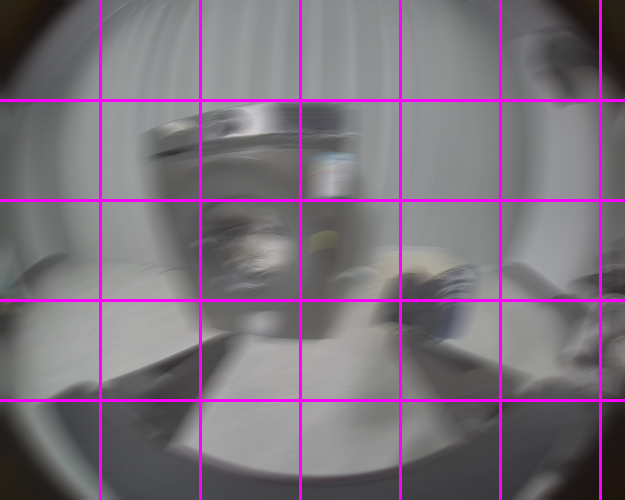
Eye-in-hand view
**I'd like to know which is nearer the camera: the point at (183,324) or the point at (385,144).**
point at (183,324)

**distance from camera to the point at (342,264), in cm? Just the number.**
111.2

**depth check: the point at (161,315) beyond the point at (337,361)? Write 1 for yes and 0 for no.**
1

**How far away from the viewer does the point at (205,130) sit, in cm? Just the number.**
33.0

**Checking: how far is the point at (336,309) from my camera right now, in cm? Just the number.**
87.1

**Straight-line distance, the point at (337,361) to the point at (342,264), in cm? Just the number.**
62.6

